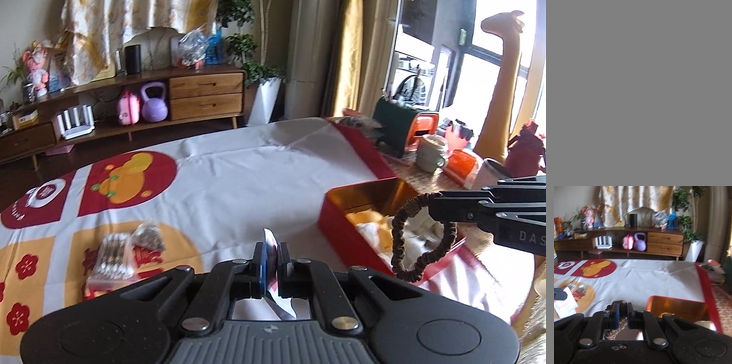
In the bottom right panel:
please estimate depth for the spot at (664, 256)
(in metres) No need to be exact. About 1.82 m.
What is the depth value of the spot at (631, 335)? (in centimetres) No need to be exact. About 30 cm.
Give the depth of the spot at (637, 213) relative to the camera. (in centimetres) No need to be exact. About 179 cm.
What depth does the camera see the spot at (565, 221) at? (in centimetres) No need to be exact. About 188 cm.
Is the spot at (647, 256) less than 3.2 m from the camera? Yes.
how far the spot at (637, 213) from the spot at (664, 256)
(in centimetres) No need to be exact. About 78 cm.
